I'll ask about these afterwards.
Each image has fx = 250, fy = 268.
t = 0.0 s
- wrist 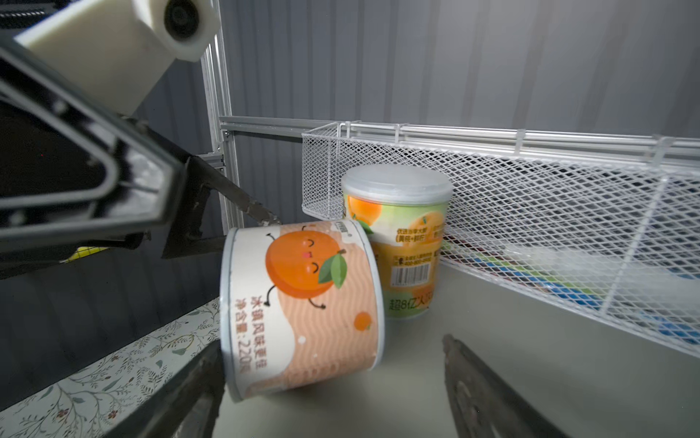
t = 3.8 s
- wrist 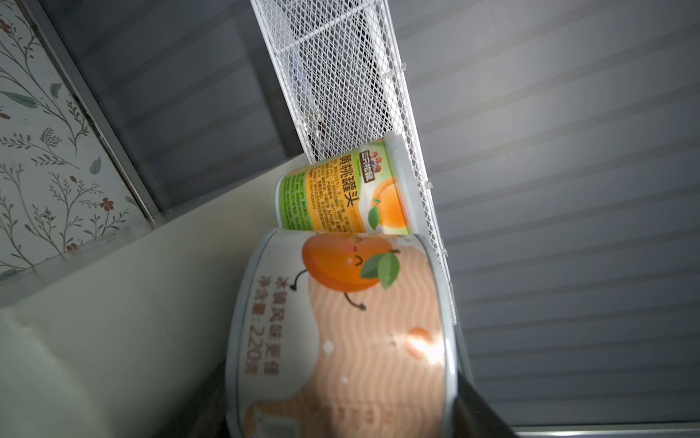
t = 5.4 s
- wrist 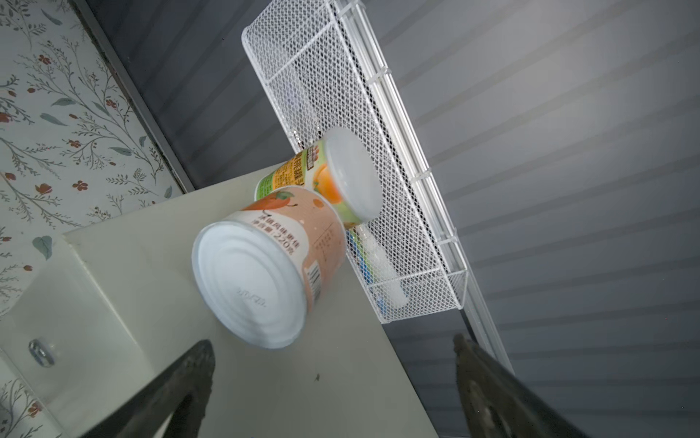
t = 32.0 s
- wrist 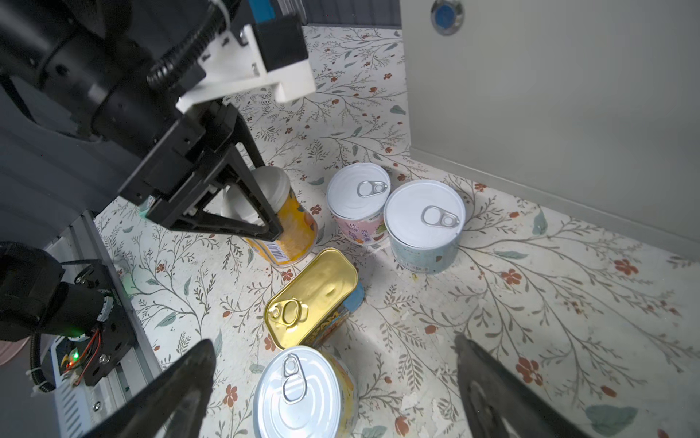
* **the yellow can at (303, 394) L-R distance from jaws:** Left 2.5 cm
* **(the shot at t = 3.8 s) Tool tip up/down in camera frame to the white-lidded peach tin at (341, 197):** Up
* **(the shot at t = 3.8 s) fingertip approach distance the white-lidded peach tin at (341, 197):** 7.3 cm
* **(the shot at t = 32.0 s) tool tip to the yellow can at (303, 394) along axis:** 5.1 cm
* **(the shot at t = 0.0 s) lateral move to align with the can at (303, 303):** Left 1.2 cm
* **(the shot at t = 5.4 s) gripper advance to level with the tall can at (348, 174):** 10.8 cm
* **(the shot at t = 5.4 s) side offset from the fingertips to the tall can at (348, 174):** Right 1.0 cm
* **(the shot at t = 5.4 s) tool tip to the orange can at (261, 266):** 5.6 cm
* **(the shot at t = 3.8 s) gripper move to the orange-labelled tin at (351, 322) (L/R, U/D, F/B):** Right 0.5 cm, up 3.1 cm and back 1.3 cm
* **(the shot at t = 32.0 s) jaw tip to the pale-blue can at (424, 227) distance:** 16.6 cm
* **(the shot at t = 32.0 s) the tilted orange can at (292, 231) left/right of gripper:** Left
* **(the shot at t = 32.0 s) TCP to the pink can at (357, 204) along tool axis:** 18.3 cm
